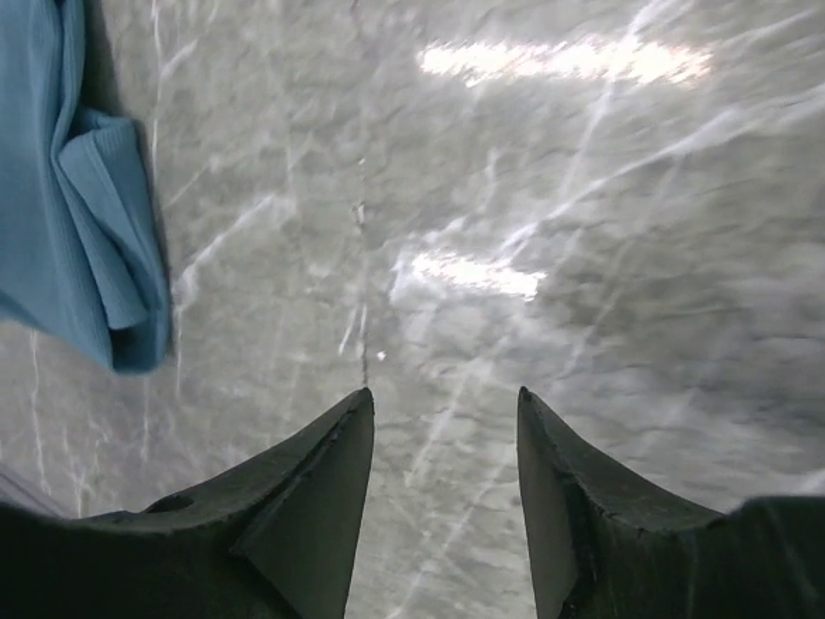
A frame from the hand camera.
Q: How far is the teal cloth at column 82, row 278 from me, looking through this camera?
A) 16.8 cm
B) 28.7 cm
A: B
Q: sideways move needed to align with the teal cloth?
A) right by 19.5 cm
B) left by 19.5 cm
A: B
